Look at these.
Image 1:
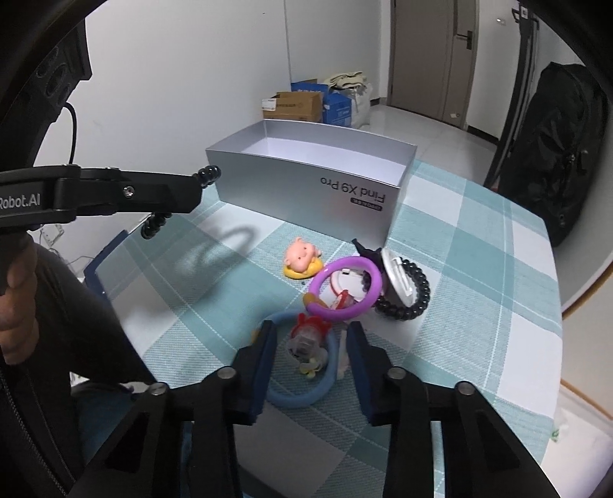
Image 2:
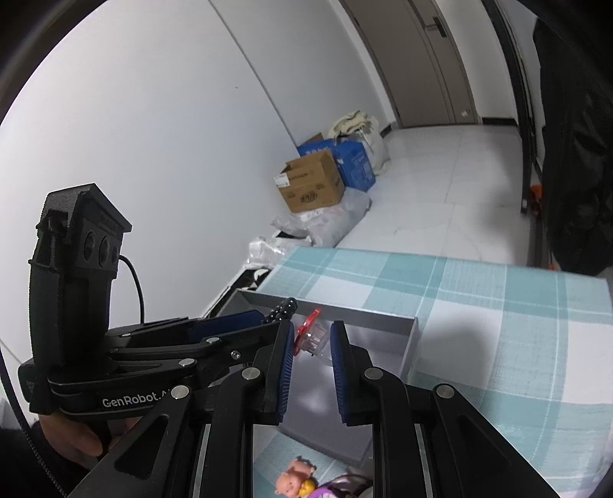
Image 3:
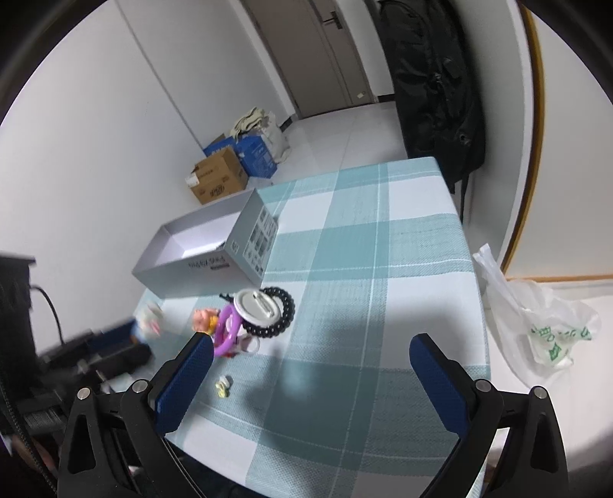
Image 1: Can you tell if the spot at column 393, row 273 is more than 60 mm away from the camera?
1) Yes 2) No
1) Yes
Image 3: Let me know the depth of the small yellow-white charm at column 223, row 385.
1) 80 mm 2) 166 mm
2) 166 mm
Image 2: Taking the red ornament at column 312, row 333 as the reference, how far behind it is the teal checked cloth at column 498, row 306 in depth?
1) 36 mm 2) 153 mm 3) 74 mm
1) 36 mm
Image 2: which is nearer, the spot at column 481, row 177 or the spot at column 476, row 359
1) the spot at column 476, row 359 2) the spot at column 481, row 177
1) the spot at column 476, row 359
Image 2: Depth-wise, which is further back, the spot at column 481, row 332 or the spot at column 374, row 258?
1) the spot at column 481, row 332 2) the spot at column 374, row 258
2) the spot at column 374, row 258
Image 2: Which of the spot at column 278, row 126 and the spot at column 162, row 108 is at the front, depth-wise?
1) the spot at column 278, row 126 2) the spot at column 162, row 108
2) the spot at column 162, row 108
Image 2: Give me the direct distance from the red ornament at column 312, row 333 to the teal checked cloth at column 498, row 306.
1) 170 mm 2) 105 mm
1) 170 mm
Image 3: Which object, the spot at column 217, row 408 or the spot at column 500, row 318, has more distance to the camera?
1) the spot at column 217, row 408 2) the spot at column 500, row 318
2) the spot at column 500, row 318
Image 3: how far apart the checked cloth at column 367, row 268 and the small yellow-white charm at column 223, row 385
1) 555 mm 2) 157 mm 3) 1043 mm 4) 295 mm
2) 157 mm
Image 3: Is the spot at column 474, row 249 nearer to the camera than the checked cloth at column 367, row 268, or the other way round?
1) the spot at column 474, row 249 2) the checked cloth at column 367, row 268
2) the checked cloth at column 367, row 268
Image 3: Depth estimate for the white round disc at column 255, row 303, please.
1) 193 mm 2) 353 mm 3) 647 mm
1) 193 mm
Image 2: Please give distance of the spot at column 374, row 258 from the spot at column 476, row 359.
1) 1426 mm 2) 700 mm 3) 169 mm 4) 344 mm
3) 169 mm
